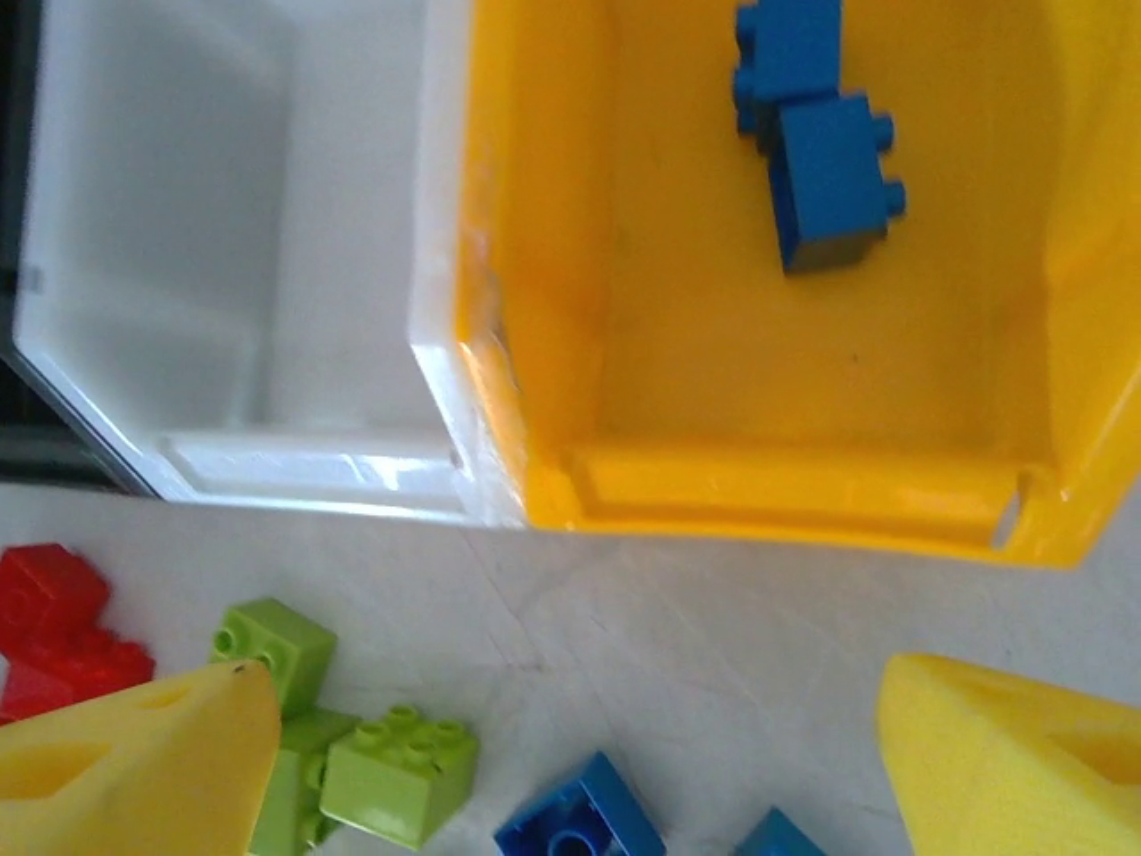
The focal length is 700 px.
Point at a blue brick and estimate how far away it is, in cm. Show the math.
Location: (787, 36)
Edge pixels: (733, 74), (838, 74)
Span in pixels = 838 - 733 = 105 px
Physical span ~ 2.4 cm
Depth = focal length * physical span / span in pixels = 700 * 2.4 / 105 = 16.0 cm
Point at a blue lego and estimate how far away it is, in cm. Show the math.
Location: (833, 200)
Edge pixels: (823, 100), (850, 263)
Span in pixels = sqrt((850 - 823)**2 + (263 - 100)**2) = 165 px
Physical span ~ 3.9 cm
Depth = focal length * physical span / span in pixels = 700 * 3.9 / 165 = 16.5 cm
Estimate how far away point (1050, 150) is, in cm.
13.5
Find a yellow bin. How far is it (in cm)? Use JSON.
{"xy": [929, 400], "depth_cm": 17.7}
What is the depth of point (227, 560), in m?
0.247
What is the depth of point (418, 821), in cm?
18.3
